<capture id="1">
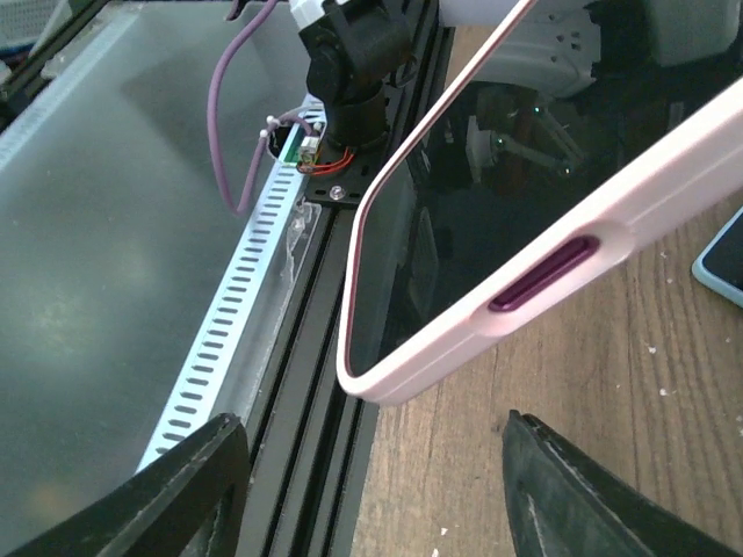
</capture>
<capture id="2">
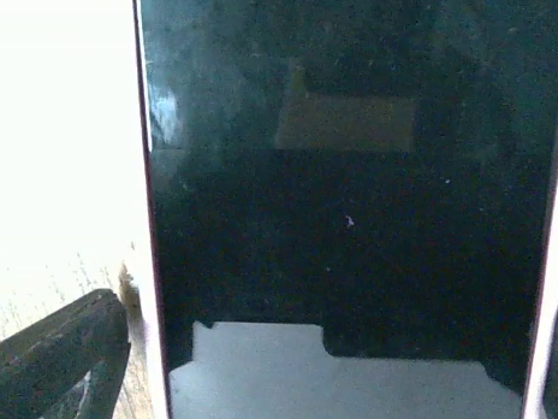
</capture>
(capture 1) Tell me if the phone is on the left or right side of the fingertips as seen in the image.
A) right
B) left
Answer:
A
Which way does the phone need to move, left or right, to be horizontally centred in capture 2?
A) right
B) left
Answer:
B
